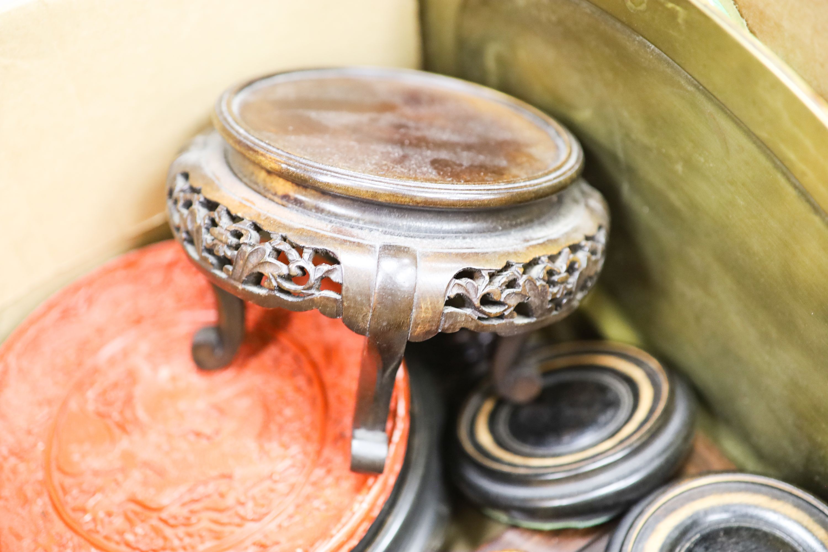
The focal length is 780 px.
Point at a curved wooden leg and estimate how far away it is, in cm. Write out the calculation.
Position in the image: (382, 355)
Edge pixels: (363, 471), (401, 247)
Size in pixels = sqrt((401 - 363)^2 + (471 - 247)^2) = 227 px
Actual size: about 7.1 cm
Depth = focal length * actual size / size in pixels = 780 * 7.1 / 227 = 24.4 cm
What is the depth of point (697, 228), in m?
0.298
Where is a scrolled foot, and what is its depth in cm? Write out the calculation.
Position in the image: (221, 333)
Edge pixels: (206, 369), (235, 296)
Size in pixels = sqrt((235 - 206)^2 + (369 - 296)^2) = 79 px
Actual size: about 3.2 cm
Depth = focal length * actual size / size in pixels = 780 * 3.2 / 79 = 31.6 cm
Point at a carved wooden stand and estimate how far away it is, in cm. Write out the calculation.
Position in the image: (386, 214)
Edge pixels: (167, 201), (608, 228)
Size in pixels = sqrt((608 - 167)^2 + (228 - 201)^2) = 442 px
Actual size: about 14.4 cm
Depth = focal length * actual size / size in pixels = 780 * 14.4 / 442 = 25.4 cm
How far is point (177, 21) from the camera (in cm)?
31.5
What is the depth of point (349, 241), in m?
0.237
